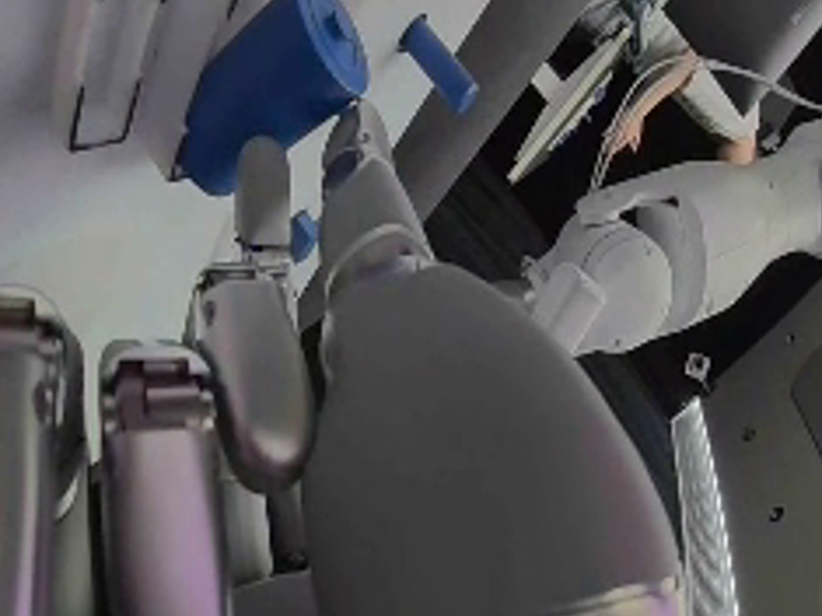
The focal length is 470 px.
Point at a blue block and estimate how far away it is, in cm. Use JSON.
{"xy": [264, 85], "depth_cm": 12.0}
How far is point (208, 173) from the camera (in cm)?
14.2
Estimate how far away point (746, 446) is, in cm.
186.8
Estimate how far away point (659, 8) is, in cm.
106.7
